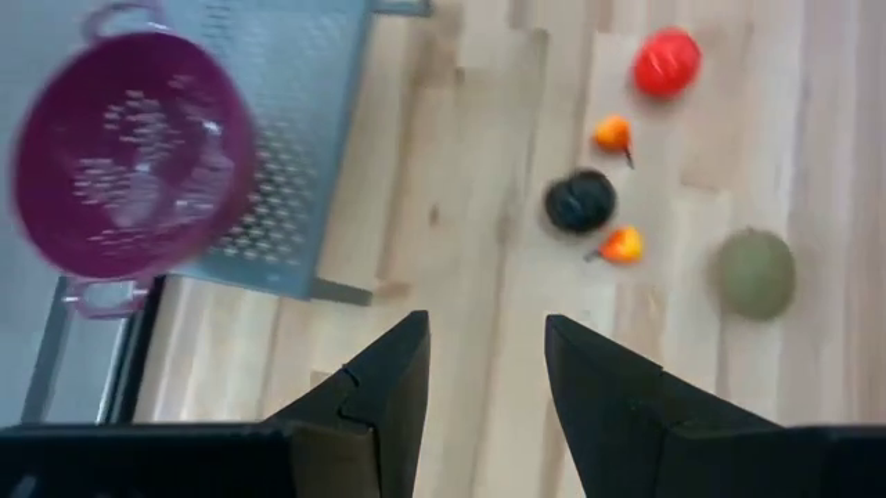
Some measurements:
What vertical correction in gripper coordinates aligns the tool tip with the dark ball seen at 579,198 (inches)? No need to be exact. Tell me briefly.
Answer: Move the gripper 1 inch down.
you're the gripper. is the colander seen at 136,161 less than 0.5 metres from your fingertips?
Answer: Yes.
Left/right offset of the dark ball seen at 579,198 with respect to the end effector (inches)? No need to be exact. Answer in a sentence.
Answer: The off-center distance of the dark ball seen at 579,198 from the gripper centerline is 4 inches to the right.
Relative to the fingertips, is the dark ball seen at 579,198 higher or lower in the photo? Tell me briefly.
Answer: The dark ball seen at 579,198 is higher in the photo.
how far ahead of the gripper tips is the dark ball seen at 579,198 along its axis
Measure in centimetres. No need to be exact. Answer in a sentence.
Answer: The gripper's remaining advance to be level with the dark ball seen at 579,198 is 25 centimetres.
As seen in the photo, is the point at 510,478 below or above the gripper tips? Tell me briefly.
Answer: The point at 510,478 appears below the gripper tips in the photo.
